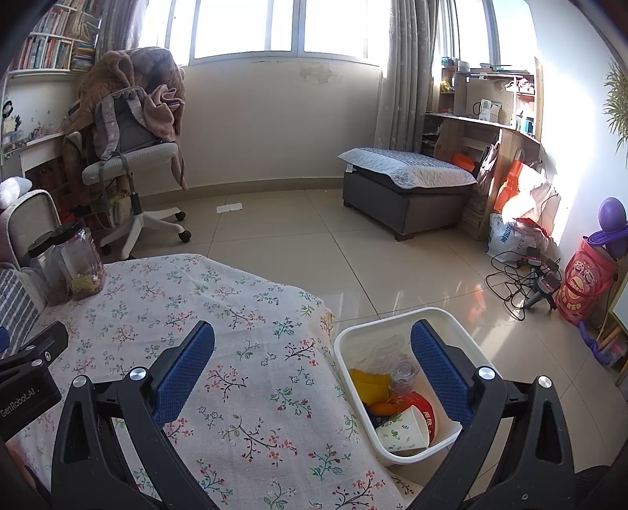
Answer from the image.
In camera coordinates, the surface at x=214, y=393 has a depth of 9.5 inches.
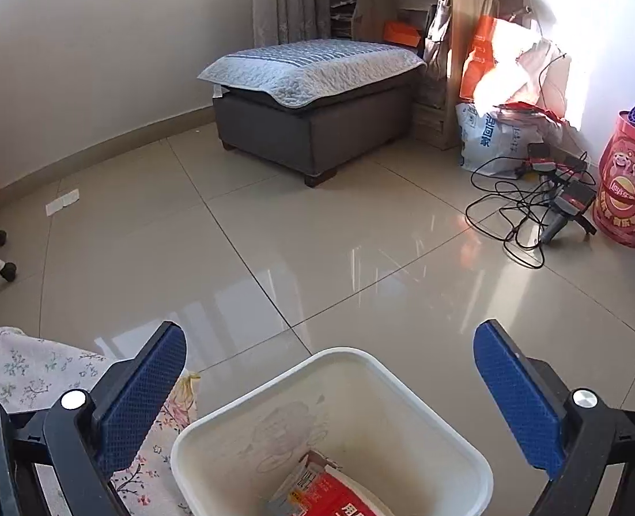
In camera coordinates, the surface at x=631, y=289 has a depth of 25.4 inches.
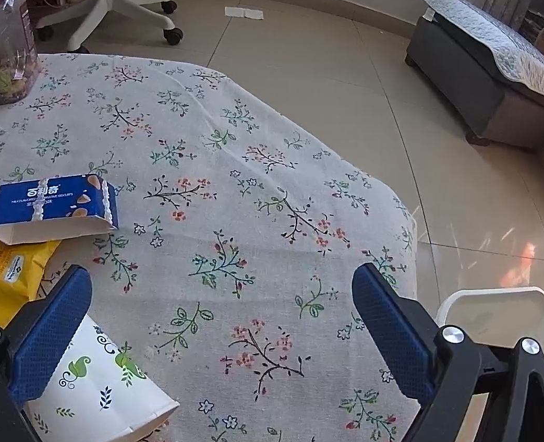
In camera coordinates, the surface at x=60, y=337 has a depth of 3.1 inches.
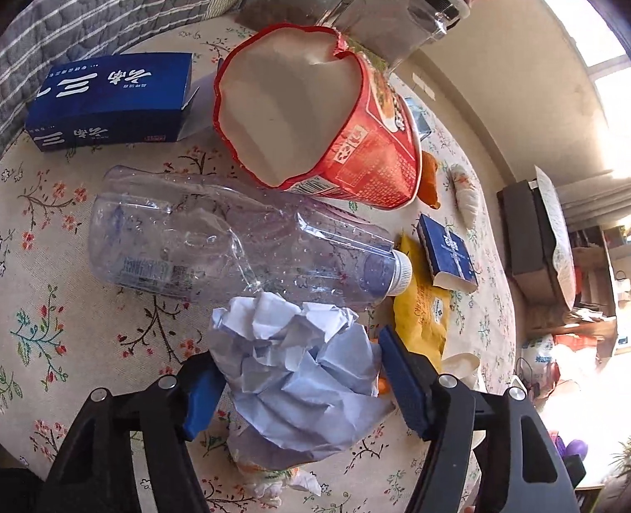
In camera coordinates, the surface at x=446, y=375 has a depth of 2.9 inches.
